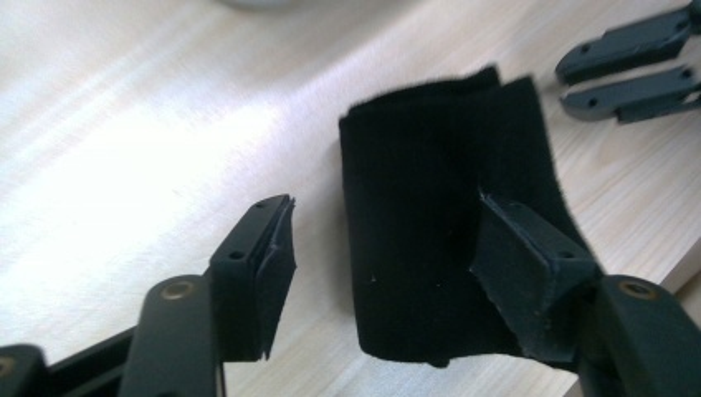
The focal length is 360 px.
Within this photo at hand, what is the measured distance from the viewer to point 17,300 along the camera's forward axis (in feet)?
0.382

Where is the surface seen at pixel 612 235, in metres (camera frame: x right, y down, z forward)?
(0.132, 0.019, 0.178)

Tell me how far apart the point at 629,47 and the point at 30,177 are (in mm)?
216

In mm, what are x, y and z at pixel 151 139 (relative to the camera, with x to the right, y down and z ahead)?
(-71, -21, 127)

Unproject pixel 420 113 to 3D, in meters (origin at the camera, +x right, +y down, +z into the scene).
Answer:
(0.020, -0.023, 0.097)

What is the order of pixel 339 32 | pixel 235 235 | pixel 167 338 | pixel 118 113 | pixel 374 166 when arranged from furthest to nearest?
pixel 339 32, pixel 118 113, pixel 374 166, pixel 235 235, pixel 167 338

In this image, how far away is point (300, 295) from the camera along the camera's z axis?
140mm

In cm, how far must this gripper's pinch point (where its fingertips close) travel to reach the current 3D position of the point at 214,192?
6.4

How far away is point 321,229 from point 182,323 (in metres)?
0.084

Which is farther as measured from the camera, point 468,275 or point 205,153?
point 205,153

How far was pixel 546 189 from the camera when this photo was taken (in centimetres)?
9.6

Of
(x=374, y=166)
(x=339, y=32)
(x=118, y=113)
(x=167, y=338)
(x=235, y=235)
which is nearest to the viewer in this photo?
(x=167, y=338)

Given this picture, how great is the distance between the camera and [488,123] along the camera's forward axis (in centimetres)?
9.5

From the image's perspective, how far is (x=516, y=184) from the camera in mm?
96

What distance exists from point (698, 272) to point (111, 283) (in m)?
0.288

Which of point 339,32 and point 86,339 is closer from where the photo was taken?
point 86,339

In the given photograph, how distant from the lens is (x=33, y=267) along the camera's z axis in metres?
0.118

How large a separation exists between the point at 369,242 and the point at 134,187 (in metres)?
0.086

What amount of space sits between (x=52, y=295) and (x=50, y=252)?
14mm

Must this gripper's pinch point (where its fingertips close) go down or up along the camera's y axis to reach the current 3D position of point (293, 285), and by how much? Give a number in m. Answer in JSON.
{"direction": "down", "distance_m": 0.027}

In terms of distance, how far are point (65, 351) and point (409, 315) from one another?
11.6cm

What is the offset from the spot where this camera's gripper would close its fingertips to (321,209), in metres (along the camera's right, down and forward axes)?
(-0.022, -0.002, 0.030)

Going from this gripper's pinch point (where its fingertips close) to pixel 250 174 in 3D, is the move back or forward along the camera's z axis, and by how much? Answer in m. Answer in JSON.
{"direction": "forward", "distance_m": 0.023}

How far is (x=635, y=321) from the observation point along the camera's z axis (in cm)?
5.4

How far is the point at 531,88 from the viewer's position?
9.7cm

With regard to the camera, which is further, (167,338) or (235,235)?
(235,235)

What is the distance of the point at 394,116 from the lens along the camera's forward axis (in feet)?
0.326
